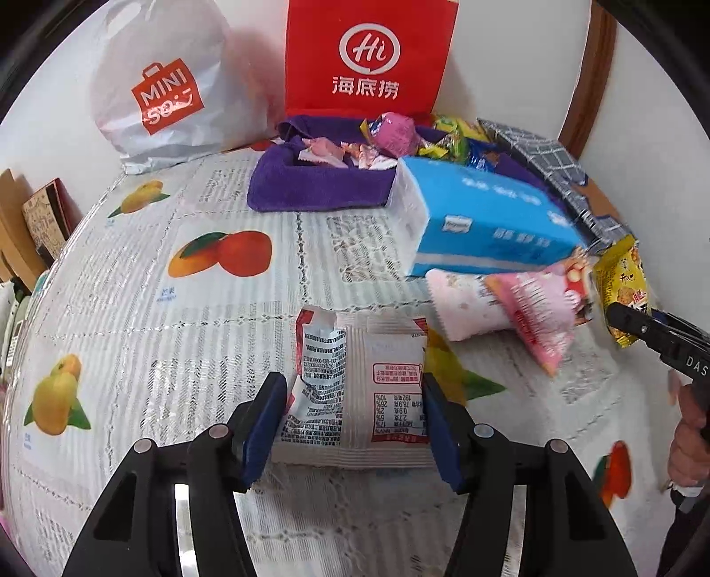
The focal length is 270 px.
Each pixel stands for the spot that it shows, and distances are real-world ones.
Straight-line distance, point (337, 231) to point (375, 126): 17.3 cm.
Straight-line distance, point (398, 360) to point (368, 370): 1.2 cm.
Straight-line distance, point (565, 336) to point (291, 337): 17.4 cm.
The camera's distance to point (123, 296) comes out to 15.0 cm.
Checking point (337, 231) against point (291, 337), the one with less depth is point (291, 337).
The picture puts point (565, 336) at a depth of 13.7 cm.
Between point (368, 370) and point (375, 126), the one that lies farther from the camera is point (375, 126).
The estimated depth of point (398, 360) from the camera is 10.4 cm.
